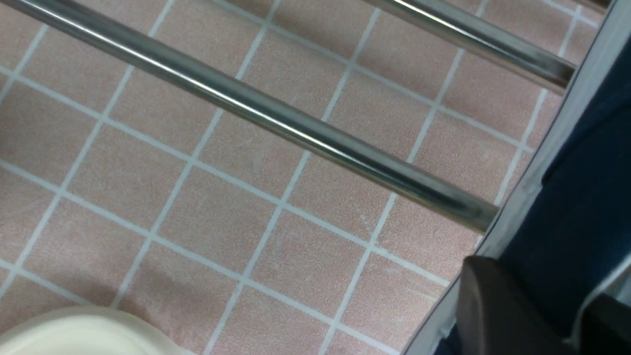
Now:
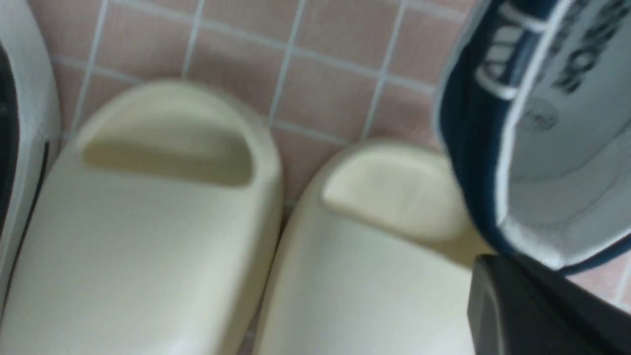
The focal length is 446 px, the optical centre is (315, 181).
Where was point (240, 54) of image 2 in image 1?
[190, 279]
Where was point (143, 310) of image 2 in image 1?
out of view
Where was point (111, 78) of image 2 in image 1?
[37, 284]
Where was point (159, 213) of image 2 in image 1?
out of view
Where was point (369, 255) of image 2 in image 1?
out of view
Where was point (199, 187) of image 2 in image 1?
out of view
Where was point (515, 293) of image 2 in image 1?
on the gripper
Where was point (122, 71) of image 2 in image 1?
[53, 278]
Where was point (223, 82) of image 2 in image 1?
[164, 307]
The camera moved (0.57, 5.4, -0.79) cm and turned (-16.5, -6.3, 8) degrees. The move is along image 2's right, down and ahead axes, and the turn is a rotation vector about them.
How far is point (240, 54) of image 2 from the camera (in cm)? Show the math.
Match in image 1: (190, 279)
Lens distortion: small
With the camera's turn undone = (190, 279) rotated by (16.5, 6.3, -8) degrees = (249, 161)
Parallax in y = 161 - 54 = 107 px
Pixels from centre = 161 - 181 = -20 px
Depth = (focal length * move down - pixels from centre * move ahead) / parallax = (446 * 5.4 - (-20) * (-0.79)) / 107 = (2408.4 - 15.8) / 107 = 2392.6 / 107 = 22.4 cm
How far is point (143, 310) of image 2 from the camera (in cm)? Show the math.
Match in image 1: out of view, so can't triangulate
Estimated depth ~ 16.7 cm
